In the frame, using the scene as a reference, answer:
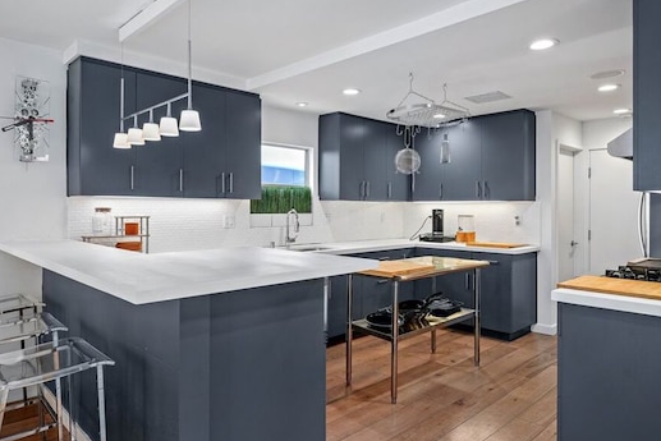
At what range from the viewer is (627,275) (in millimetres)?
2574

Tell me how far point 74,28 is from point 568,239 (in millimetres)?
5456

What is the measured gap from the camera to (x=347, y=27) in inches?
115

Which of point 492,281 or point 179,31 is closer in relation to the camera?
point 179,31

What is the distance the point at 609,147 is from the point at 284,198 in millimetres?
2987

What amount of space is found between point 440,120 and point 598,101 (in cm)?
221

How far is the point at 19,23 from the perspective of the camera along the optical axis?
2.84 m

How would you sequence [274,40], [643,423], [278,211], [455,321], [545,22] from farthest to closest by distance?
[278,211] → [455,321] → [274,40] → [545,22] → [643,423]

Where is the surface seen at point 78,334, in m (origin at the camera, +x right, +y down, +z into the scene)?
(-1.44, 0.65, 2.65)

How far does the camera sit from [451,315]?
152 inches

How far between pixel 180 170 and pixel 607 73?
344 cm

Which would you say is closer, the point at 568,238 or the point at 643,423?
the point at 643,423

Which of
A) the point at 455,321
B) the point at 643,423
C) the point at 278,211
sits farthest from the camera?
the point at 278,211

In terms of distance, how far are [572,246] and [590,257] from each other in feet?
0.94

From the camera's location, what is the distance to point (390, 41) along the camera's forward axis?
9.75ft

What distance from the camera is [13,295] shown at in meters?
2.98

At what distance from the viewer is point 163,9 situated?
8.19ft

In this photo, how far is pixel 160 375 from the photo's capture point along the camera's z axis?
1804 millimetres

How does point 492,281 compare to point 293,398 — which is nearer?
point 293,398

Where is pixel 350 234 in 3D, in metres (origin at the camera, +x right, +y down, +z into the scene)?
(0.24, 0.17, 5.66)

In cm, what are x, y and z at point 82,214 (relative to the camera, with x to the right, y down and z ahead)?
(-187, -5, 347)

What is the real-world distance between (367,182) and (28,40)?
3.50 metres

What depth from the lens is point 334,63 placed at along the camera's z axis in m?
3.36
